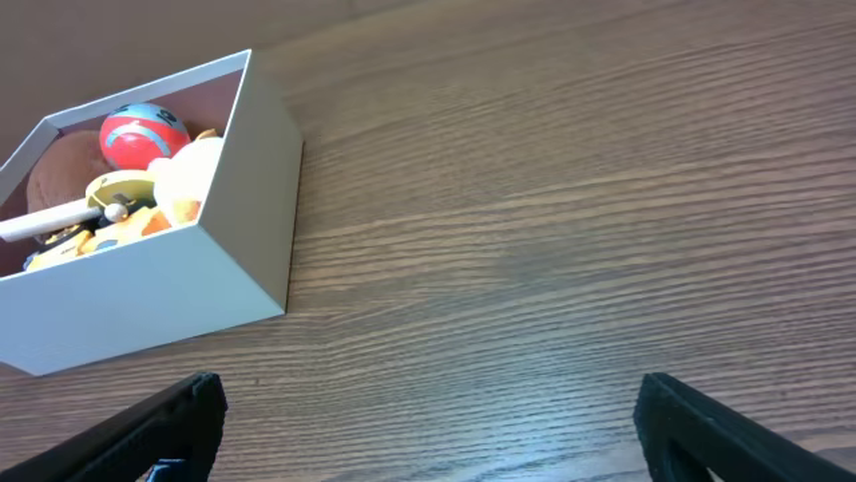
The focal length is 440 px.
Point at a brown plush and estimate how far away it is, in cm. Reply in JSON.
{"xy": [72, 162], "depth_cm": 31.7}
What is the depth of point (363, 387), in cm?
23.4
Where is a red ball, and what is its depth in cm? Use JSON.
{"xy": [143, 135], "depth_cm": 31.3}
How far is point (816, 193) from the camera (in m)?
0.236
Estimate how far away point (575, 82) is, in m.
0.355
